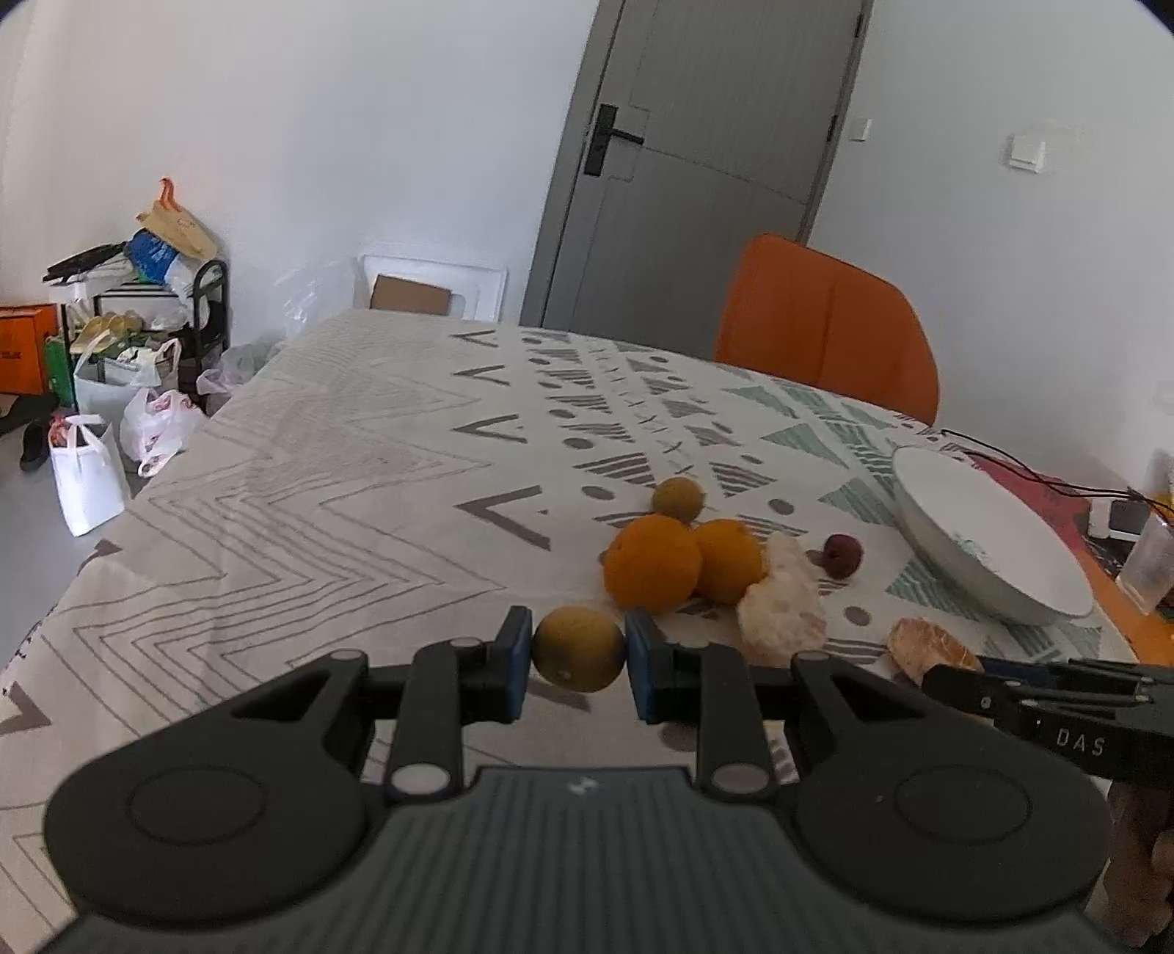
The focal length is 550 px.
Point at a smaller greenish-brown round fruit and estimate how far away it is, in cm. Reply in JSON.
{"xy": [679, 497], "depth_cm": 27.9}
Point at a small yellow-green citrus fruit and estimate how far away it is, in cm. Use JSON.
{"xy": [578, 646], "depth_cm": 12.9}
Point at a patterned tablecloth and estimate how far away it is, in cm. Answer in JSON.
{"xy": [329, 497], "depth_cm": 23.2}
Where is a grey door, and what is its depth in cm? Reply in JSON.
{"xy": [704, 161], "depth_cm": 145.7}
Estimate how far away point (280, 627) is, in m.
0.170
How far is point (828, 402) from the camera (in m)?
0.556
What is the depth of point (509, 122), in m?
1.319
